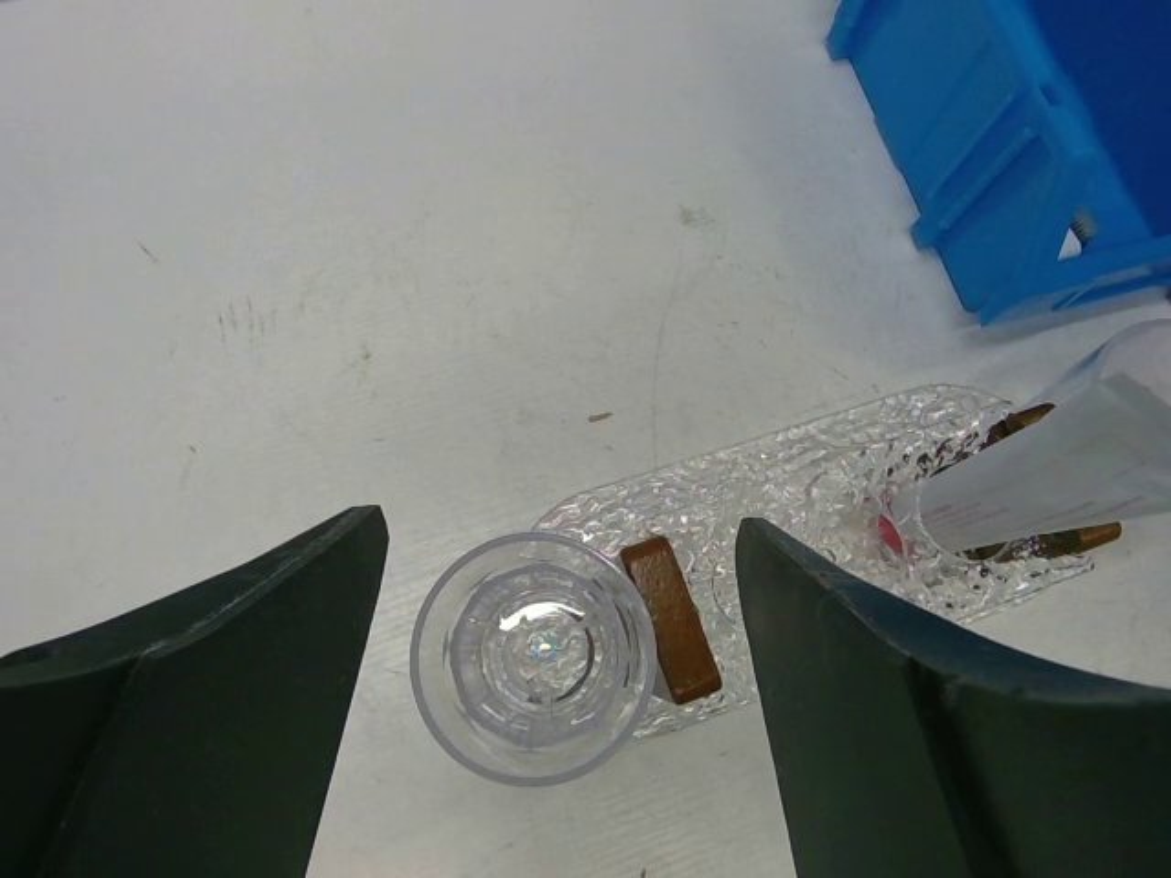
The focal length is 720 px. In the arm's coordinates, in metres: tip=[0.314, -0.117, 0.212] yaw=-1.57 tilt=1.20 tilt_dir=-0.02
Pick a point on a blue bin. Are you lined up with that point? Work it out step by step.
Blue bin: pixel (1021, 110)
Spot straight below the gripper: (554, 592)
Gap right in the picture ≈ 0.195 m
Gap up in the picture ≈ 0.204 m
Picture right, in the arm's axes = (cos(yaw), sin(yaw)) = (cos(-1.57), sin(-1.57)) = (0.001, -1.000)
Picture up, in the arm's axes = (-sin(yaw), cos(yaw)) = (1.000, 0.001)
Move = gap right × picture right + gap up × picture up = 0.195 × (0.001, -1.000) + 0.204 × (1.000, 0.001) = (0.204, -0.195) m
Goal = tip + move = (0.314, -0.117) + (0.204, -0.195) = (0.518, -0.312) m
Distance to move = √(0.204² + (-0.195)²) = 0.282 m
Lined up (within 0.02 m)? 0.282 ≥ 0.02, so no
